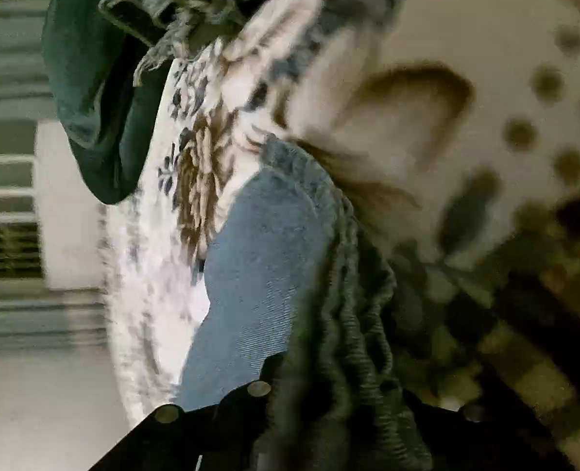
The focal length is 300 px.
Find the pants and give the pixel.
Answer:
(268, 263)

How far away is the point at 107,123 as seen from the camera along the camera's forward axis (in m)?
0.431

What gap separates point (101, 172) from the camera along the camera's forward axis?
1.581 feet

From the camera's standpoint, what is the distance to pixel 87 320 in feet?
6.183

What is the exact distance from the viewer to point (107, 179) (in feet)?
1.618

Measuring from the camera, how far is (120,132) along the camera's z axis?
45.2cm

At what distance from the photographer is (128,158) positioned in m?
0.472

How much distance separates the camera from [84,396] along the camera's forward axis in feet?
5.728

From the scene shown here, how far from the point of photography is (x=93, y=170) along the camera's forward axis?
1.570ft

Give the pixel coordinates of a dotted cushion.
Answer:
[539,83]
